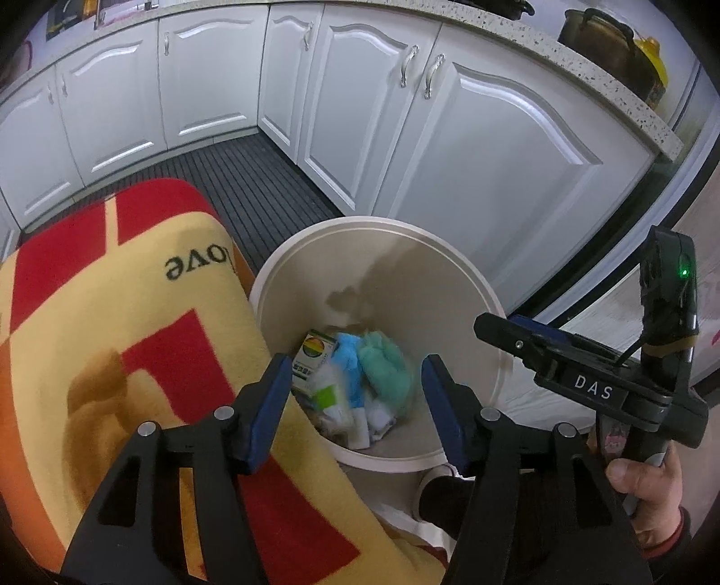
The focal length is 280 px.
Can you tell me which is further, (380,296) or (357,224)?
(380,296)

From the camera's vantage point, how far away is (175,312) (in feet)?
0.45

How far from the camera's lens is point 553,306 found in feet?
1.24

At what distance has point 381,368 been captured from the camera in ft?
1.26

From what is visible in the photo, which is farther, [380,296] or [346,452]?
[380,296]

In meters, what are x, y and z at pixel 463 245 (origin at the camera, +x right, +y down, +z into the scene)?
(0.235, -0.108, 0.567)

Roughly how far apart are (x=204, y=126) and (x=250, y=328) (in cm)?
131.0

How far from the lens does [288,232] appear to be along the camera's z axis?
0.86m

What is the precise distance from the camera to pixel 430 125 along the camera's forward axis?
1.588ft

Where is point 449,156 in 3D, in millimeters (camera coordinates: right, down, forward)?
(189, -281, 491)

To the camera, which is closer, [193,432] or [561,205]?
[193,432]

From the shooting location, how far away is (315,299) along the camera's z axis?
14.66 inches

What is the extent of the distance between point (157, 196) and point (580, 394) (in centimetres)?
31.5

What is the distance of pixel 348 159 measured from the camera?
747 millimetres

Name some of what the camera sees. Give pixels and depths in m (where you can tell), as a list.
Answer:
- blanket (112, 324)
- bin (450, 252): 0.316 m

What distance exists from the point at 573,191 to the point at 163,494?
0.53 meters

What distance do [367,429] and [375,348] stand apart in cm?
11.8

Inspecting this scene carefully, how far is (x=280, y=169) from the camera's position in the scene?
3.409 feet
